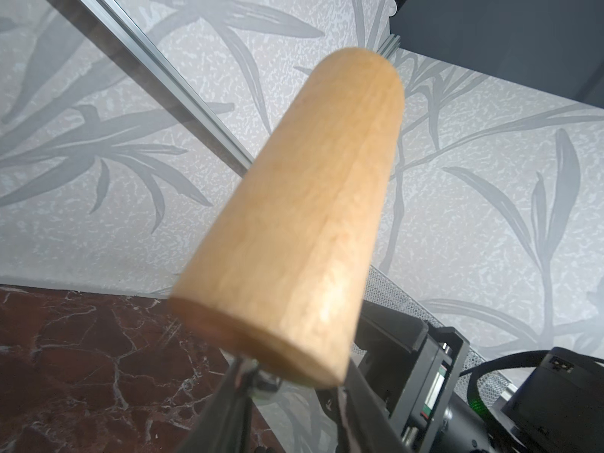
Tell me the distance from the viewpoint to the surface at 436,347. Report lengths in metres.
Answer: The depth is 0.16 metres.
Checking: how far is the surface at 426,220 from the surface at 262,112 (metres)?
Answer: Just about 0.46 metres.
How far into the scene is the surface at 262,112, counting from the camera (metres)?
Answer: The camera is 0.59 metres from the surface at 262,112.
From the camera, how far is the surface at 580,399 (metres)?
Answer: Roughly 0.16 metres.
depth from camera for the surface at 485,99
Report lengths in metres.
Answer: Around 0.64 metres.
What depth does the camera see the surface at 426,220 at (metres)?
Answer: The depth is 0.62 metres.
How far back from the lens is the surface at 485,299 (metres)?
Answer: The depth is 0.54 metres.
